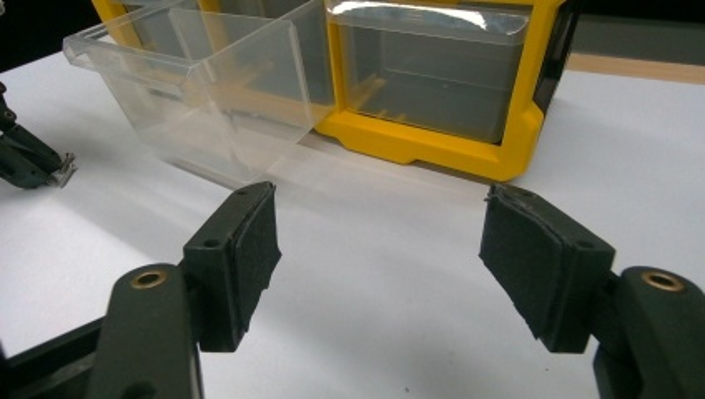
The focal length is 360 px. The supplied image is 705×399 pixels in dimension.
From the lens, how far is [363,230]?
21.8cm

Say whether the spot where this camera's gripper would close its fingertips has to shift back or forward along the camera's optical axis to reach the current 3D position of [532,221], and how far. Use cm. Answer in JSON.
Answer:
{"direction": "back", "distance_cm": 3.1}

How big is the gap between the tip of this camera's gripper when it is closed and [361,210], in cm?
11.8

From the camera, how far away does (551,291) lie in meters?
0.075

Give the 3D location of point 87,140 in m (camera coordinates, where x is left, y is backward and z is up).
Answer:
(0.239, -0.324, 0.053)

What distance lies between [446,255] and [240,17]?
196mm

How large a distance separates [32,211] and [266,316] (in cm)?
20.6

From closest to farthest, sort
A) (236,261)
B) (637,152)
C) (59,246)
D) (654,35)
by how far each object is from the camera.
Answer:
(236,261) → (59,246) → (637,152) → (654,35)

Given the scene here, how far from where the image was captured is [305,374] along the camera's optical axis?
0.517ft

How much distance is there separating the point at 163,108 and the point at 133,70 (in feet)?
0.093

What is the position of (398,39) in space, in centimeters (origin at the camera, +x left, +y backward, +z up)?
(-2.8, -21.6, 9.6)

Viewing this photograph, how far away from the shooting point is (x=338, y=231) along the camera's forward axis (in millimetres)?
219

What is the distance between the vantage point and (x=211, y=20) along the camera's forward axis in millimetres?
249

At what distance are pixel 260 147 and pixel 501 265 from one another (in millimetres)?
164

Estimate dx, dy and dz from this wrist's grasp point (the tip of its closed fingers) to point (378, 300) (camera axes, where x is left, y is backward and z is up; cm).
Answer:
(-0.4, -7.0, -4.4)

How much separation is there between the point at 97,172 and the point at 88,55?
11.4 cm

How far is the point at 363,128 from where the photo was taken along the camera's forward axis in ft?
0.841

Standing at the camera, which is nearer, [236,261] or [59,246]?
[236,261]

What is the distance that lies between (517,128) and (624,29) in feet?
4.494

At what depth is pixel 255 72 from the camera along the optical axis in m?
0.196

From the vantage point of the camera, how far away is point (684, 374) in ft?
0.157

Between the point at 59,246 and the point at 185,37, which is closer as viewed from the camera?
the point at 59,246

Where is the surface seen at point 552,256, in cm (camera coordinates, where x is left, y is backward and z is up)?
(-4.2, -7.5, -1.2)

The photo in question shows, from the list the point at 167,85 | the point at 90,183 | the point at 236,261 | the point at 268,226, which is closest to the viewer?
the point at 236,261

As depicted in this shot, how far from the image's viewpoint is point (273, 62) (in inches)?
8.05

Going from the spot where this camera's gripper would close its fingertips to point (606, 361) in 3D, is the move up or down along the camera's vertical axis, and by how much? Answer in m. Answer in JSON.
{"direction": "down", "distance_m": 0.024}

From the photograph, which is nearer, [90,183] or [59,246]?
[59,246]
